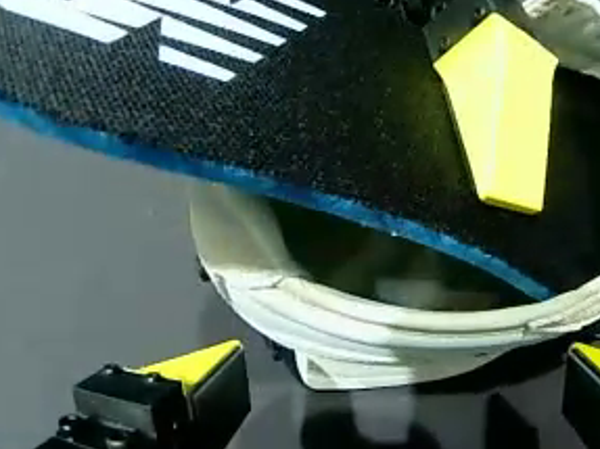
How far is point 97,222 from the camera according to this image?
0.875 feet

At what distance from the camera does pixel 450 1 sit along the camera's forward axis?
0.093m

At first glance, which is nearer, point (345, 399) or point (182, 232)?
point (345, 399)

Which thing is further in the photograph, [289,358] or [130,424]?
[289,358]

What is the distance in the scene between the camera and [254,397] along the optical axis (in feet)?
0.637

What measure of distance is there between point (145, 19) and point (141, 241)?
20.6 cm

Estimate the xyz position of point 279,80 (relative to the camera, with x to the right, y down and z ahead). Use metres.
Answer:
(-0.004, -0.023, 0.068)

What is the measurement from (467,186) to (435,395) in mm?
123

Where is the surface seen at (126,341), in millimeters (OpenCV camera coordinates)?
(-99, 63, 226)

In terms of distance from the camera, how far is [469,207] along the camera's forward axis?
7.9cm

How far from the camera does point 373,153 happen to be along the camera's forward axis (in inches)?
2.87

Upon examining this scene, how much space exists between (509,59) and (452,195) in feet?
0.105

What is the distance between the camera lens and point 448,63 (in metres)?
0.089

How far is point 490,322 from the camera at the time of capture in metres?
0.095

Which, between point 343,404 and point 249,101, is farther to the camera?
point 343,404

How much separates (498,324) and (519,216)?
27 mm

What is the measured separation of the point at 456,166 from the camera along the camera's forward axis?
81 mm
